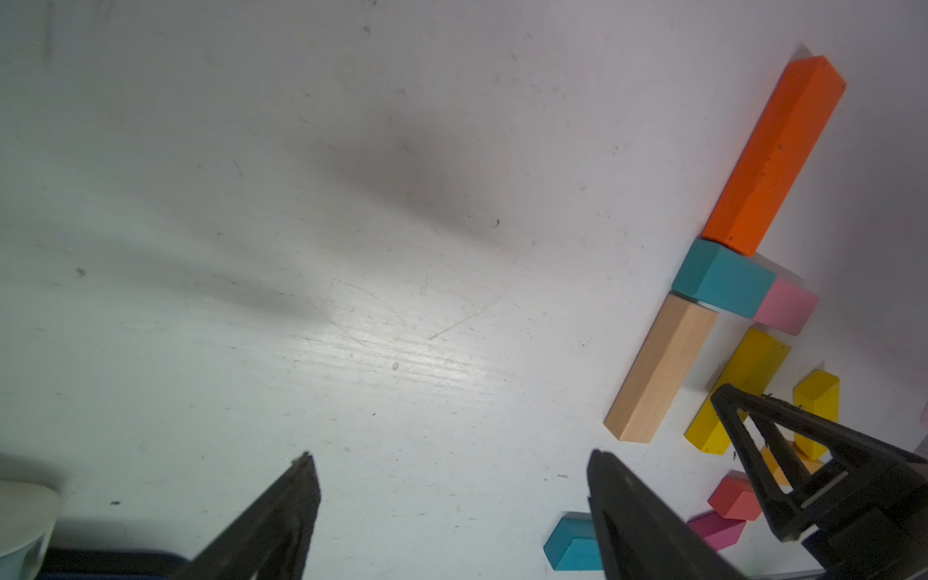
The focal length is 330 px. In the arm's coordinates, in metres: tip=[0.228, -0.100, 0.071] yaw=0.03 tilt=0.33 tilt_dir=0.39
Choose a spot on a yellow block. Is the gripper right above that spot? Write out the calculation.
Yellow block: pixel (742, 382)
Where the gripper would land: (418, 353)
Offset right in the picture ≈ 0.227 m
Offset up in the picture ≈ -0.060 m
Picture right, in the arm's axes = (cos(yaw), sin(yaw)) = (cos(0.03), sin(0.03)) = (1.000, 0.030)
Picture up, in the arm's axes = (-sin(yaw), cos(yaw)) = (-0.030, 1.000)
Move = offset right · picture right + offset up · picture up = 0.227 · (1.000, 0.030) + (-0.060) · (-0.030, 1.000) = (0.229, -0.053) m
New position = tip + move = (0.228, -0.100) + (0.229, -0.053) = (0.457, -0.153) m
Distance to move = √(0.229² + (-0.053)²) = 0.235 m
Lined up (within 0.02 m)? 0.235 ≥ 0.02, so no
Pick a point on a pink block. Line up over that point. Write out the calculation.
Pink block: pixel (786, 306)
Where the gripper would land: (418, 353)
Offset right in the picture ≈ 0.240 m
Offset up in the picture ≈ -0.004 m
Picture right, in the arm's axes = (cos(yaw), sin(yaw)) = (cos(0.03), sin(0.03)) = (1.000, 0.030)
Picture up, in the arm's axes = (-sin(yaw), cos(yaw)) = (-0.030, 1.000)
Move = offset right · picture right + offset up · picture up = 0.240 · (1.000, 0.030) + (-0.004) · (-0.030, 1.000) = (0.240, 0.003) m
New position = tip + move = (0.228, -0.100) + (0.240, 0.003) = (0.468, -0.097) m
Distance to move = √(0.240² + 0.003²) = 0.240 m
Lined up already (within 0.02 m)? 0.240 ≥ 0.02, so no
